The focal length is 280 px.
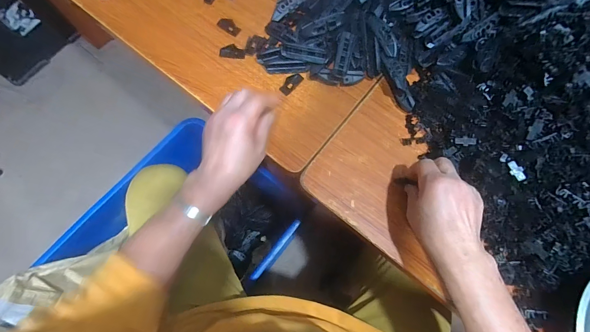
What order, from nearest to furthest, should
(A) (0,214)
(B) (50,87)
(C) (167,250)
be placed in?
(C) (167,250) < (A) (0,214) < (B) (50,87)

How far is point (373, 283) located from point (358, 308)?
5.0 cm

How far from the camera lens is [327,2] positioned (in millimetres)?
458

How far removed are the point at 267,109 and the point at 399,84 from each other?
0.666 feet

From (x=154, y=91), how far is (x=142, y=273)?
1.189m

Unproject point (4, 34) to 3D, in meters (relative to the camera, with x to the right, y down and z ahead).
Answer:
(-1.096, -0.496, 1.049)

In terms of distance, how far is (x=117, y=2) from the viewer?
507mm

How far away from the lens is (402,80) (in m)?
0.414

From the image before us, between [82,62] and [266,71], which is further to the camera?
[82,62]

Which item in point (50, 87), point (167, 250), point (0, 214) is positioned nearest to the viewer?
point (167, 250)

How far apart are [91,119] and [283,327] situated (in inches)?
49.58

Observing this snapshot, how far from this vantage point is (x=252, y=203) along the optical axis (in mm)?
889

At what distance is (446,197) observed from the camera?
0.998 ft

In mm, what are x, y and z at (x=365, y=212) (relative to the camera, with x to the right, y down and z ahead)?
(98, 65, 387)

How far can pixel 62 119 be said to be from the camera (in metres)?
1.158

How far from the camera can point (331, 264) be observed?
3.009 ft

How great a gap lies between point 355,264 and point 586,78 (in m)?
0.716

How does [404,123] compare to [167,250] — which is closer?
[167,250]

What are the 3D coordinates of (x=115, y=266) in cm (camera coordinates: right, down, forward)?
(-18.6, 10.4, 28.9)

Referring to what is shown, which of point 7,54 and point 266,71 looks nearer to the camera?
point 266,71

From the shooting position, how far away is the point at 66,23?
3.782 ft

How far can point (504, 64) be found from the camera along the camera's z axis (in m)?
0.390

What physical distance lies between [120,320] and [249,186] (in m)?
0.614
